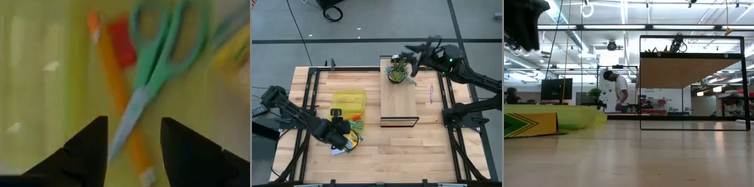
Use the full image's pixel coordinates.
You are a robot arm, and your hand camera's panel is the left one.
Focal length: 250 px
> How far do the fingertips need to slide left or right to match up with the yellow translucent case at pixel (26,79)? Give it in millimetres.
That's 126 millimetres to the left.
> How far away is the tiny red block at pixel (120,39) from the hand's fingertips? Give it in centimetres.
About 16 centimetres from the tiny red block at pixel (120,39).
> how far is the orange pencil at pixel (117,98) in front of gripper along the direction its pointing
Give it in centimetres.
The orange pencil at pixel (117,98): 14 centimetres.
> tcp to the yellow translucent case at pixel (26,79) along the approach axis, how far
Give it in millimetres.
207 millimetres forward.
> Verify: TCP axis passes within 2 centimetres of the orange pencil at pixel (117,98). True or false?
False
